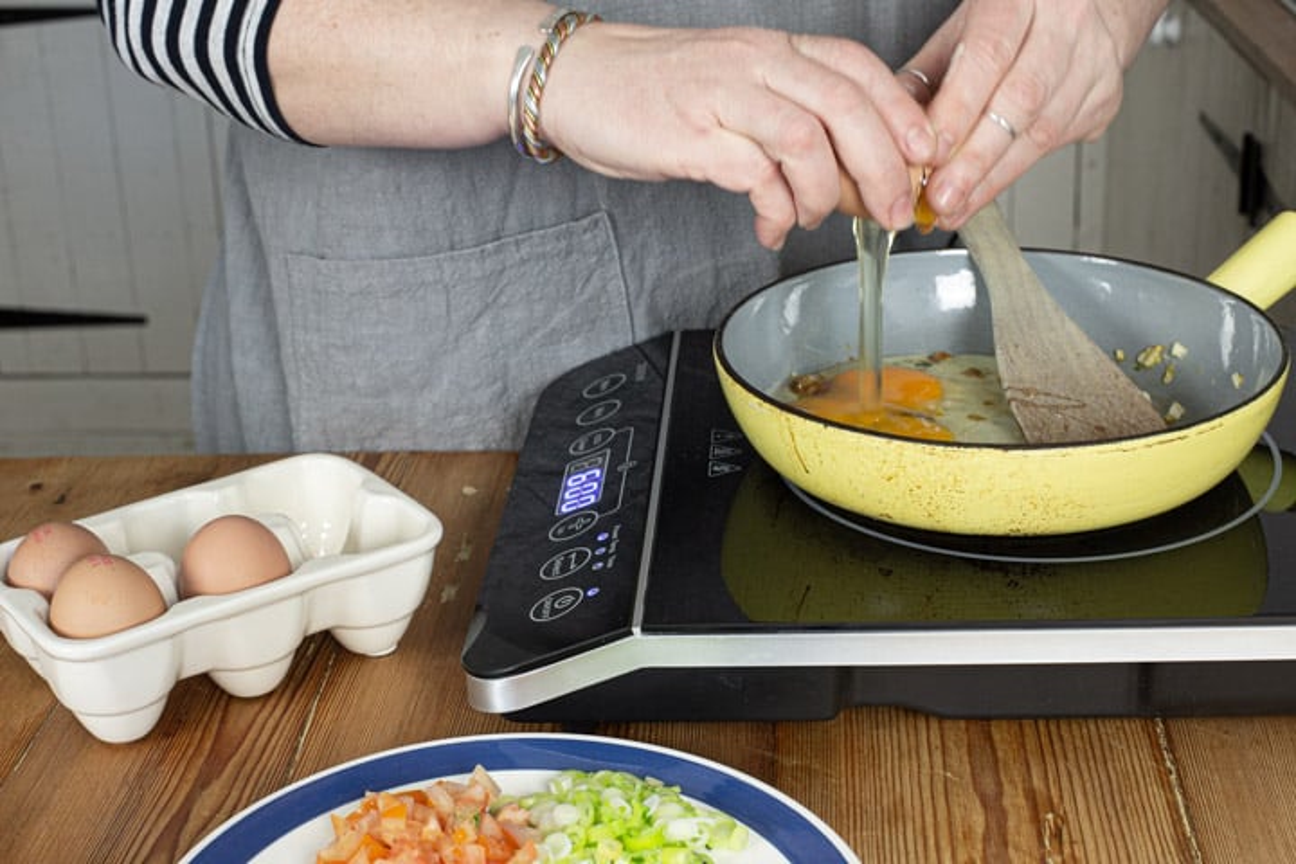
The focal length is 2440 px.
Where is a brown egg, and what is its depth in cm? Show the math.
Pixel: (103, 598)
Edge pixels: (51, 609), (157, 587)
Size in pixels = sqrt((157 - 51)^2 + (609 - 587)^2) = 108 px
True size ≈ 4.3 cm
Depth = focal length * true size / size in pixels = 2440 * 4.3 / 108 = 97.1 cm
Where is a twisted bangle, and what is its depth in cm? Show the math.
Pixel: (537, 83)
Edge pixels: (521, 153), (558, 9)
Size in pixels = sqrt((558 - 521)^2 + (153 - 9)^2) = 149 px
True size ≈ 6.9 cm
Depth = focal length * true size / size in pixels = 2440 * 6.9 / 149 = 113.0 cm
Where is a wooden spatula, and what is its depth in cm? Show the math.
Pixel: (1050, 351)
Edge pixels: (967, 222), (1106, 438)
Size in pixels = sqrt((1106 - 967)^2 + (438 - 222)^2) = 257 px
True size ≈ 11.9 cm
Depth = focal length * true size / size in pixels = 2440 * 11.9 / 257 = 113.0 cm
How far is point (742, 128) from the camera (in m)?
1.070
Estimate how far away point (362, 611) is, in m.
1.036
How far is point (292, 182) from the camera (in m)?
1.351
